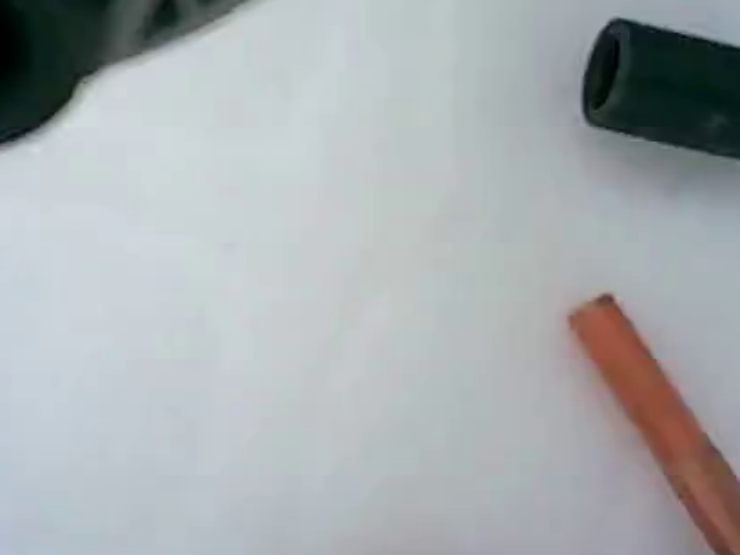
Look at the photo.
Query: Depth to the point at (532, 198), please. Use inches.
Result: The depth is 11.2 inches.
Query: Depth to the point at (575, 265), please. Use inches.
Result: The depth is 11.1 inches.
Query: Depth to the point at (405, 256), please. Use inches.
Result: The depth is 11.1 inches.
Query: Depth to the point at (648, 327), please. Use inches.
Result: The depth is 11.1 inches.
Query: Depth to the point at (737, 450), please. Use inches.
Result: The depth is 11.1 inches.
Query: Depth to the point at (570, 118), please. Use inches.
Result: The depth is 11.2 inches.
